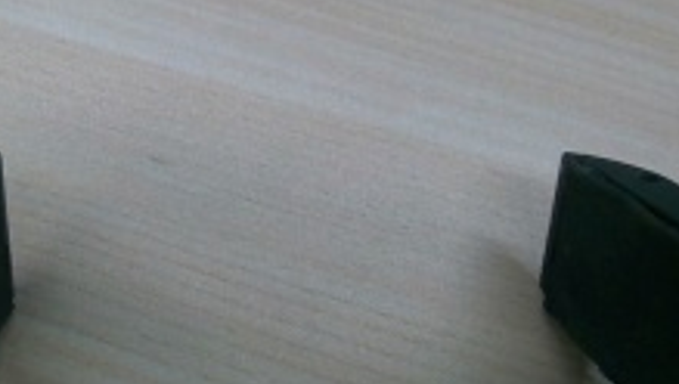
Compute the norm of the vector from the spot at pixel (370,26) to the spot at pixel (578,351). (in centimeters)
They're about 6.5 centimeters apart.
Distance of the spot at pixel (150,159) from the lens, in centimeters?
11.0 centimeters from the camera.
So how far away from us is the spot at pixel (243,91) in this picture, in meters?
It's 0.119 meters away.
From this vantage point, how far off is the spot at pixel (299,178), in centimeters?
Around 11.3 centimeters.
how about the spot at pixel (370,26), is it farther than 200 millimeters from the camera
no
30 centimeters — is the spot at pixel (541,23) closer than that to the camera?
yes
